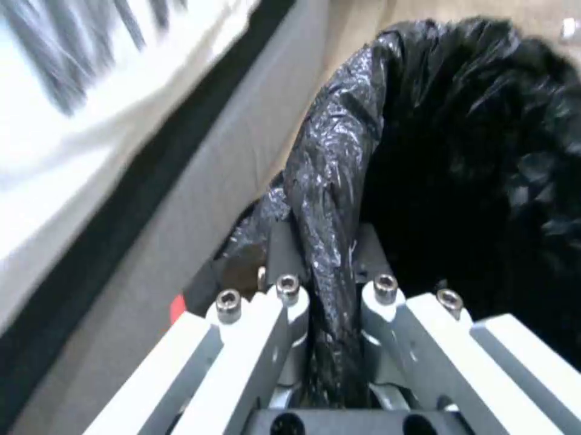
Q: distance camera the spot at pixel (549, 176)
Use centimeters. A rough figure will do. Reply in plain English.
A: The spot at pixel (549, 176) sits about 17 cm away.
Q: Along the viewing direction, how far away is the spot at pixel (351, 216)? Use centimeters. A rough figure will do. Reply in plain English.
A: 11 cm.
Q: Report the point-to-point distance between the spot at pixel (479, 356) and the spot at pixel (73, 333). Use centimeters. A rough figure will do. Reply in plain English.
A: About 39 cm, straight-line.
